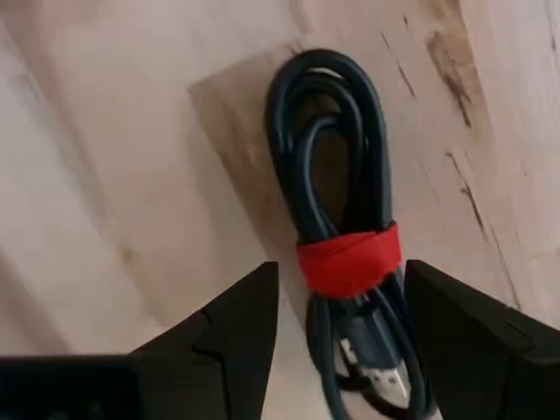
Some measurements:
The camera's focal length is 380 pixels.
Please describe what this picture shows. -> A coiled black cable held together by a red band lies on a light wooden surface, with dark gripper fingers on either side of its lower part.
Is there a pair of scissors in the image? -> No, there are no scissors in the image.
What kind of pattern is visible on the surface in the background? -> Wood grain with dark streaks
